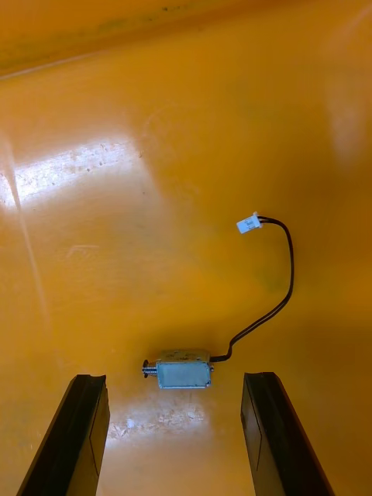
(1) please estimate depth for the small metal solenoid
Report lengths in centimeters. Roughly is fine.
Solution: 12 cm
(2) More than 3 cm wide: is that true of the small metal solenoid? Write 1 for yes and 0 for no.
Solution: 0
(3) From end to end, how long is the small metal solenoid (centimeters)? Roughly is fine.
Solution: 3 cm
